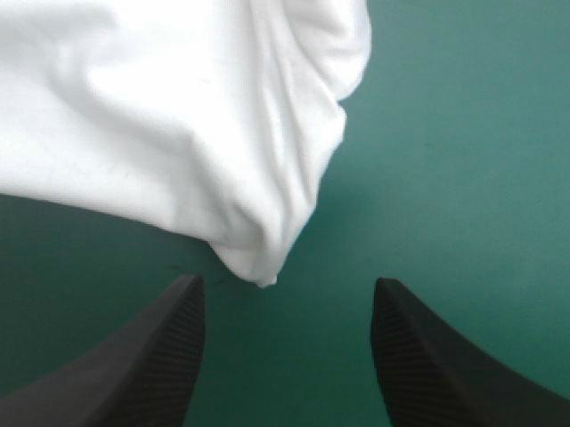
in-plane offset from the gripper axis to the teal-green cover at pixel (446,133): 6.5 centimeters right, 3.2 centimeters up
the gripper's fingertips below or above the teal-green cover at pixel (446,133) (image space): below
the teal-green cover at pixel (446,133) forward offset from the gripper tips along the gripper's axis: 7.4 centimeters
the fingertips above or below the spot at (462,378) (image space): above
